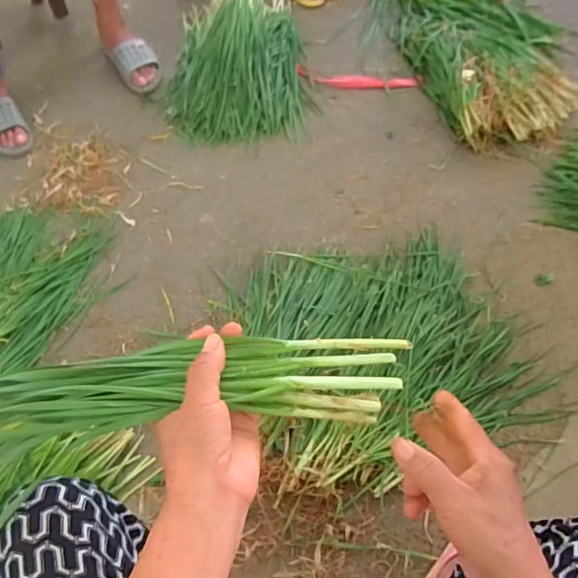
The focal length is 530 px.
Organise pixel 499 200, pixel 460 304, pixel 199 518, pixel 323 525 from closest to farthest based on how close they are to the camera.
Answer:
pixel 199 518
pixel 323 525
pixel 460 304
pixel 499 200

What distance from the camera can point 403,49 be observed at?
57.28 inches

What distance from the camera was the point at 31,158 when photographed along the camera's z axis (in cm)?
124.0

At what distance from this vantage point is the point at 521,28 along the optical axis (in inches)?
58.56

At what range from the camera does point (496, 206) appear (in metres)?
1.157

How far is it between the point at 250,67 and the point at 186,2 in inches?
18.76

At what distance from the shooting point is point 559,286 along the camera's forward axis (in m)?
1.069

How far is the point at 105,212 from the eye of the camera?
1.153m

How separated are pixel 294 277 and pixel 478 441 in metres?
0.717

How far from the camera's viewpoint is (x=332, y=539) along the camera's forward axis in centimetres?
79.3

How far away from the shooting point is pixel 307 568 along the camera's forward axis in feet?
2.523

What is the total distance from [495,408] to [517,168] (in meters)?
0.588

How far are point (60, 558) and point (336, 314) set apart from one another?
26.05 inches

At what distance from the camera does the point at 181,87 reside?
4.451ft

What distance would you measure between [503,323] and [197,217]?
0.647 m

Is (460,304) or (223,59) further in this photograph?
(223,59)

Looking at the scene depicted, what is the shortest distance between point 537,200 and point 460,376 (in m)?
0.472

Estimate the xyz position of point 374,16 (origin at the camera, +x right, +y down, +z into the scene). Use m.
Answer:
(0.222, -0.717, 1.554)

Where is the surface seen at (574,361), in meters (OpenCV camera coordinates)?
(0.507, 0.136, 0.983)

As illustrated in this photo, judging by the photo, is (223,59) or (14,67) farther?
(14,67)

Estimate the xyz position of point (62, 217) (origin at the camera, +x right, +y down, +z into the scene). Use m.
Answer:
(-0.494, -0.149, 1.139)

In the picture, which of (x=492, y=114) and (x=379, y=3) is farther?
(x=379, y=3)

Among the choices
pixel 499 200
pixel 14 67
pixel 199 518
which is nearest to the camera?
pixel 199 518
